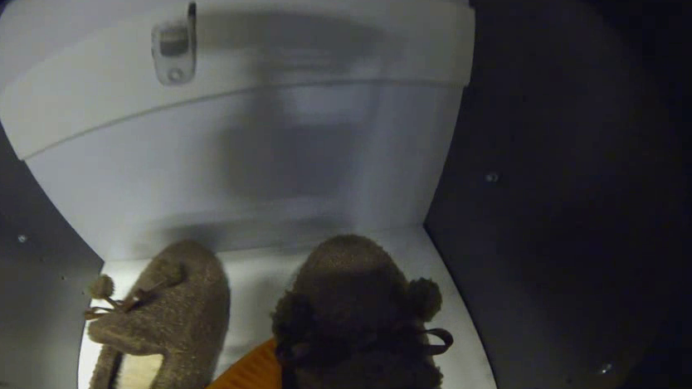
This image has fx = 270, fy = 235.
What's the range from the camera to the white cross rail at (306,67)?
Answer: 13.6 cm
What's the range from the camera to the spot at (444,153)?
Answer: 20.4 cm
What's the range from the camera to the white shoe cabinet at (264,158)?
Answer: 17.4 cm
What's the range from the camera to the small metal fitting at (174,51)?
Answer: 10.5 cm
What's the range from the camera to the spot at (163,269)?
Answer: 15.0 cm
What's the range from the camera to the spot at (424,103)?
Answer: 16.9 cm
